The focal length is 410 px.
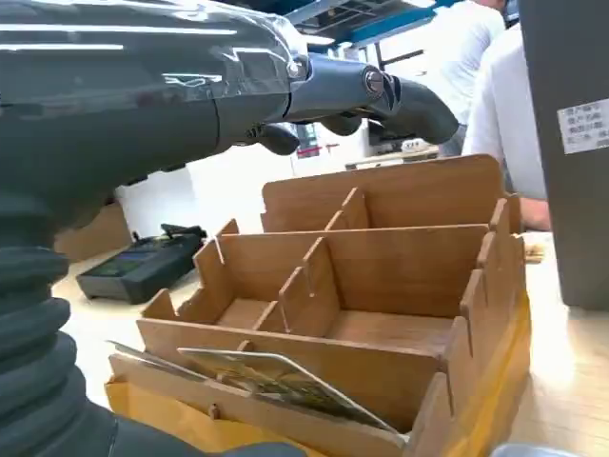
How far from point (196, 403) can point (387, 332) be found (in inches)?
3.99

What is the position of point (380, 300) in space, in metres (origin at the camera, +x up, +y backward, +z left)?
(-0.041, -0.231, -0.044)

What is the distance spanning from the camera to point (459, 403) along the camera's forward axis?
0.451 ft

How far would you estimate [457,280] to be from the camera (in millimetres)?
199

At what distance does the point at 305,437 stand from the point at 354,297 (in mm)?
102

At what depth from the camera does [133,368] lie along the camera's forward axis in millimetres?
227

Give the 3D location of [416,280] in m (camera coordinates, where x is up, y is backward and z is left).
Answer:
(-0.028, -0.213, -0.060)

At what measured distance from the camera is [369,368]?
0.153 m

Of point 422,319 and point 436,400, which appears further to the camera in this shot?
point 422,319

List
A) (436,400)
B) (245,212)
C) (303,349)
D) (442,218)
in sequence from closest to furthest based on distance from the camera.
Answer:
(436,400) < (303,349) < (442,218) < (245,212)

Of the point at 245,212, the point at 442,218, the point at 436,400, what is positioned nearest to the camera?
the point at 436,400

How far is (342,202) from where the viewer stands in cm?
27.5

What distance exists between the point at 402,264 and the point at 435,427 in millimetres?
100

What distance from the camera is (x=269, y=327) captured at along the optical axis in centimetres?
20.4

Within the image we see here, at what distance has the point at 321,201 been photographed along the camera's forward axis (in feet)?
0.935

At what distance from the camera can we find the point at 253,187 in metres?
0.641

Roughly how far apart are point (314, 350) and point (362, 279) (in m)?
0.074

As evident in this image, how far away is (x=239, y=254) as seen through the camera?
29.2 centimetres

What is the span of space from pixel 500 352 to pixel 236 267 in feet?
0.609

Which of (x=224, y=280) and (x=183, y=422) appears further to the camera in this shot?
(x=224, y=280)

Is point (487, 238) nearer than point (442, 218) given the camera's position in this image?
Yes

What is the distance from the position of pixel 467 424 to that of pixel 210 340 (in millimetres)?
126

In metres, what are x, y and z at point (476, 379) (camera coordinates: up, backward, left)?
(-0.058, -0.150, -0.066)
